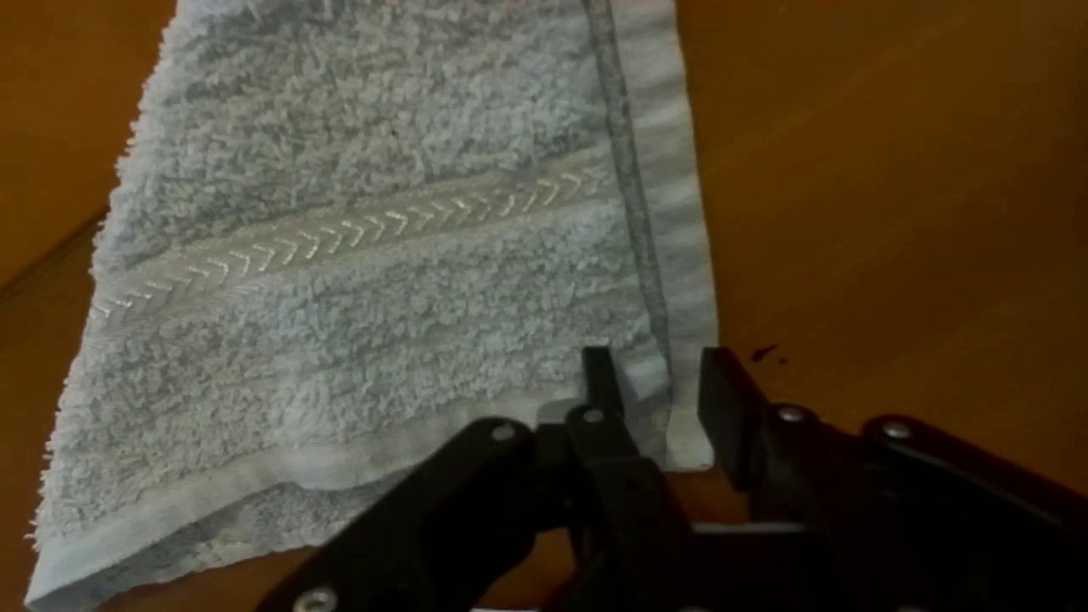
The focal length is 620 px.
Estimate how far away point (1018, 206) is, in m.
0.168
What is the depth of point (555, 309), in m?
0.172
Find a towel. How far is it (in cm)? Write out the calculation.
Pixel: (358, 152)
Edge pixels: (91, 306), (714, 306)
Size in the image = 714 − 91 = 623 px
Real size ≈ 16.6 cm
Distance from the camera = focal length × real size ÷ size in the image = 620 × 16.6 ÷ 623 = 16.5 cm
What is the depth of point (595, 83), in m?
0.150
